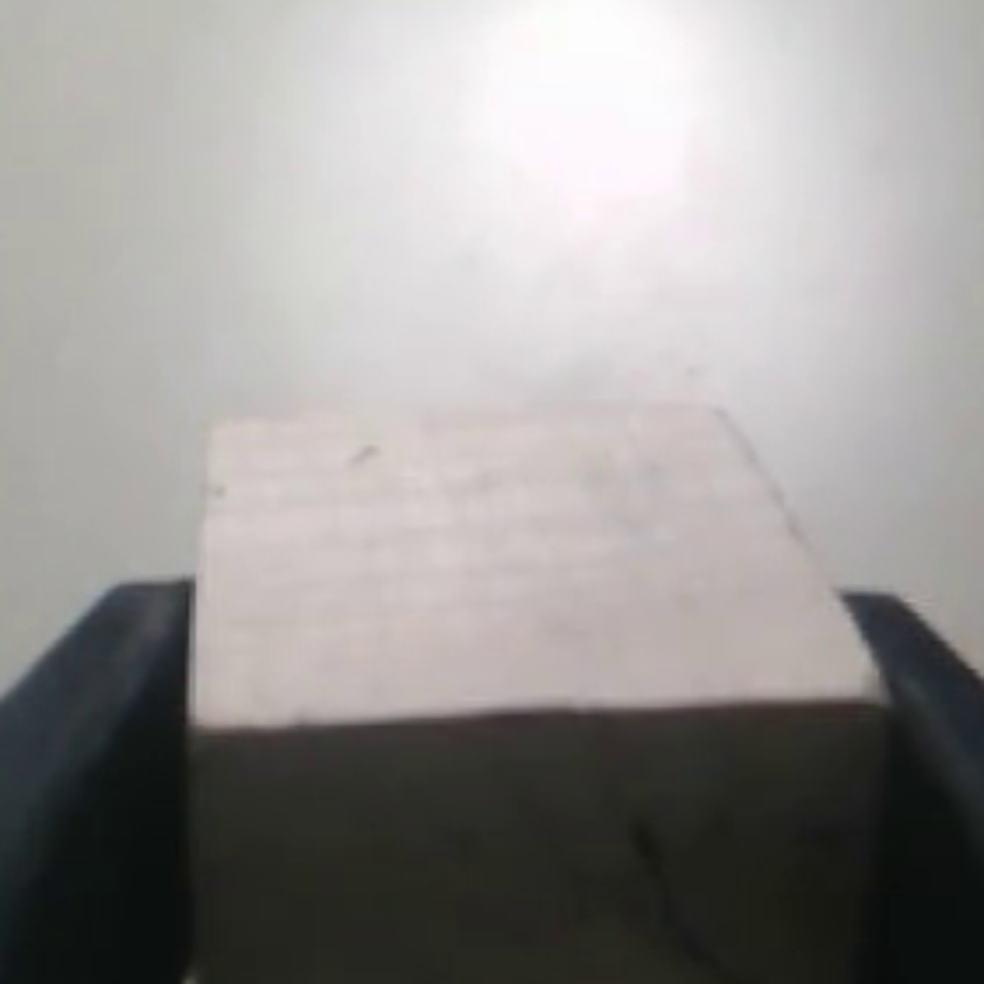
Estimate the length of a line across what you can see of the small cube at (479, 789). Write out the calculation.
True size ≈ 3.9 cm
Edges: (190, 789), (877, 789)
Size in the image = 877 − 190 = 687 px
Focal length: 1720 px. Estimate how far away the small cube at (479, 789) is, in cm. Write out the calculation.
Depth = focal length × true size / size in the image = 1720 × 3.9 / 687 = 9.8 cm
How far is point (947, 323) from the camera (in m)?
0.507
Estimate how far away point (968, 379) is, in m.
0.487
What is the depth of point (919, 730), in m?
0.096
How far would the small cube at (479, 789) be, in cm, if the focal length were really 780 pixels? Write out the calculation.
Depth = focal length × true size / size in the image = 780 × 3.9 / 687 = 4.4 cm
